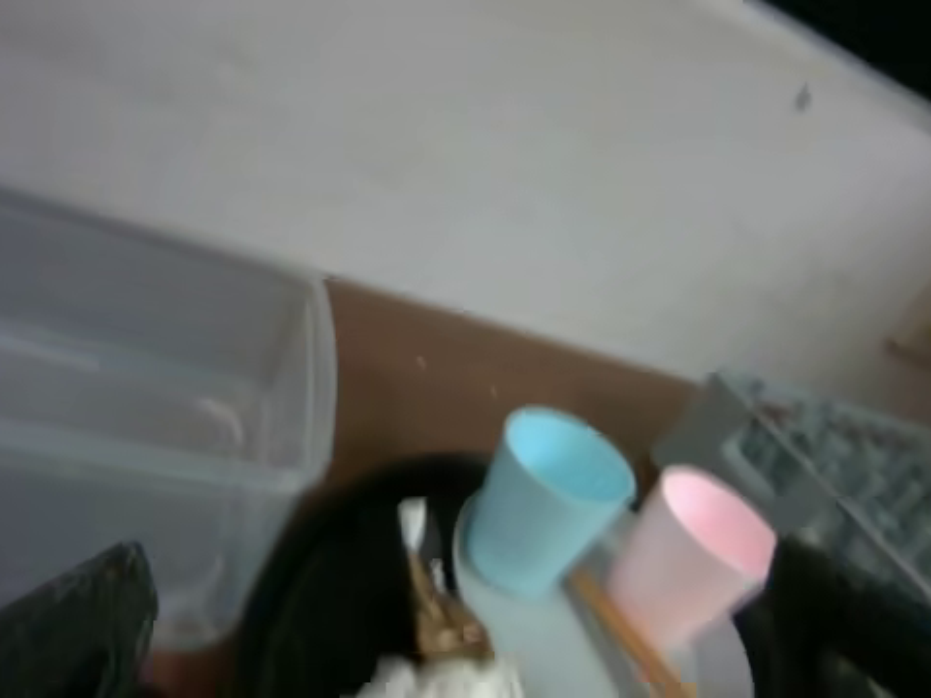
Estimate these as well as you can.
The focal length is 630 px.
[request] How far ahead, along the approach direction, is the wooden chopstick from the gripper fingers?
[reply] about 171 mm
[request] In tool terms, how much left/right and up/down until the tool tip points at the wooden chopstick?
[reply] right: 94 mm, down: 226 mm
